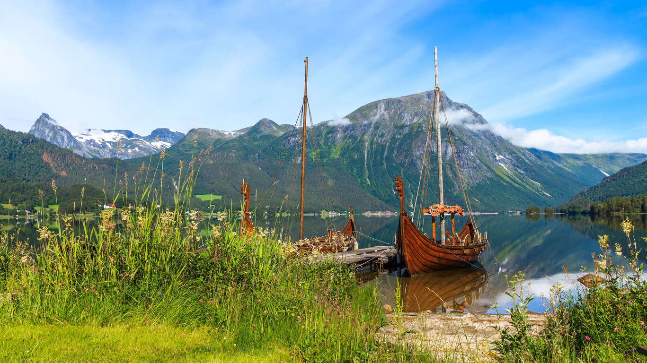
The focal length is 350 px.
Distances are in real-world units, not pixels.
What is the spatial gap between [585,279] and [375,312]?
9.28m

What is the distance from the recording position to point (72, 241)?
5586 millimetres

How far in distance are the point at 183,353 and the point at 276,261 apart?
3687 mm

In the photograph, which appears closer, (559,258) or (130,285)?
(130,285)

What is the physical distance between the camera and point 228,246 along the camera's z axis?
6457 mm

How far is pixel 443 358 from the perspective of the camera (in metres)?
4.60

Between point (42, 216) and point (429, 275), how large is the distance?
19787mm

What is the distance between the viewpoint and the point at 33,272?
575 cm

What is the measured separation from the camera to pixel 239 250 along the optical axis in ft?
22.1

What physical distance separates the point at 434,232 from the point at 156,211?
20206 millimetres

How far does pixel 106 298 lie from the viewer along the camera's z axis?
5.07 metres

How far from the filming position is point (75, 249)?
18.1ft

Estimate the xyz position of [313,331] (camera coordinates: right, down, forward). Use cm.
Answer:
(-14, 216, 498)

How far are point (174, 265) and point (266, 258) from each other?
173cm

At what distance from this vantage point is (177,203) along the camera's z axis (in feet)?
20.6

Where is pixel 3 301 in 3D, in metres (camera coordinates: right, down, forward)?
(-4.42, 1.66, 4.77)

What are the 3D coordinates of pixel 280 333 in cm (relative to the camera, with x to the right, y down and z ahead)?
(-64, 230, 521)

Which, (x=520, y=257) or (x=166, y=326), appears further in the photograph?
(x=520, y=257)

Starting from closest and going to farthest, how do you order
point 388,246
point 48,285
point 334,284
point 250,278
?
point 48,285, point 250,278, point 334,284, point 388,246

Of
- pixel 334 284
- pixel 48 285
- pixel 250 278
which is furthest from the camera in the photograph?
pixel 334 284

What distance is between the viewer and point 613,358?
3854mm

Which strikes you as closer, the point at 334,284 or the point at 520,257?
the point at 334,284

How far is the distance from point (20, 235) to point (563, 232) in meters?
86.7
